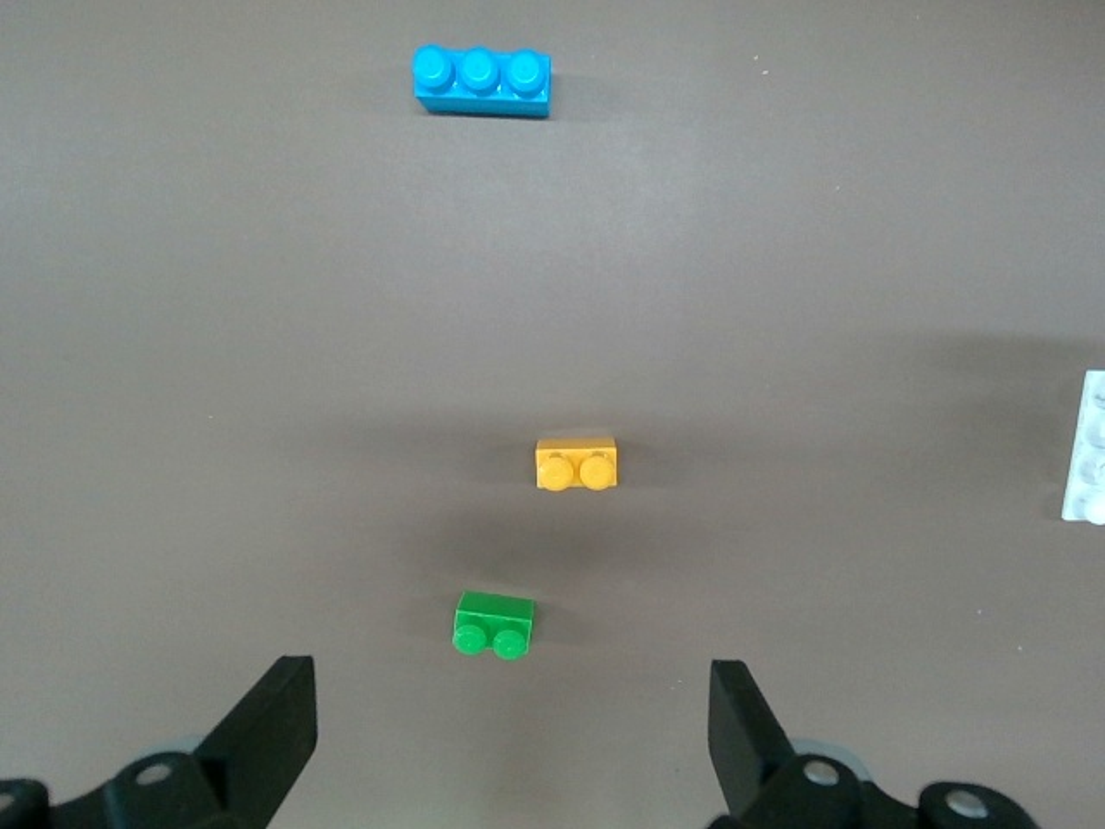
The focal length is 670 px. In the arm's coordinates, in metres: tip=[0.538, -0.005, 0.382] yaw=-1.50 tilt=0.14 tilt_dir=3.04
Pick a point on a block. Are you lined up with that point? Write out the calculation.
Block: pixel (477, 82)
Where the gripper would land: (556, 392)
Error right in the image ≈ -0.049 m
Error up in the image ≈ 0.224 m
Image right, in the arm's axes = (cos(yaw), sin(yaw)) = (cos(-1.50), sin(-1.50)) = (0.071, -0.997)
Image up, in the arm's axes = (-sin(yaw), cos(yaw)) = (0.997, 0.071)
Move = error right × image right + error up × image up = -0.049 × (0.071, -0.997) + 0.224 × (0.997, 0.071) = (0.220, 0.065) m
Target = tip + move = (0.538, -0.005) + (0.220, 0.065) = (0.758, 0.060) m
Distance to move = √(0.220² + 0.065²) = 0.229 m
Lined up (within 0.02 m)? 0.229 ≥ 0.02, so no
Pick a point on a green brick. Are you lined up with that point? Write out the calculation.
Green brick: pixel (489, 620)
Where the gripper would land: (556, 392)
Error right in the image ≈ -0.056 m
Error up in the image ≈ -0.176 m
Image right, in the arm's axes = (cos(yaw), sin(yaw)) = (cos(-1.50), sin(-1.50)) = (0.071, -0.997)
Image up, in the arm's axes = (-sin(yaw), cos(yaw)) = (0.997, 0.071)
Move = error right × image right + error up × image up = -0.056 × (0.071, -0.997) + (-0.176) × (0.997, 0.071) = (-0.179, 0.043) m
Target = tip + move = (0.538, -0.005) + (-0.179, 0.043) = (0.359, 0.038) m
Distance to move = √((-0.179)² + 0.043²) = 0.184 m
Lined up (within 0.02 m)? 0.184 ≥ 0.02, so no
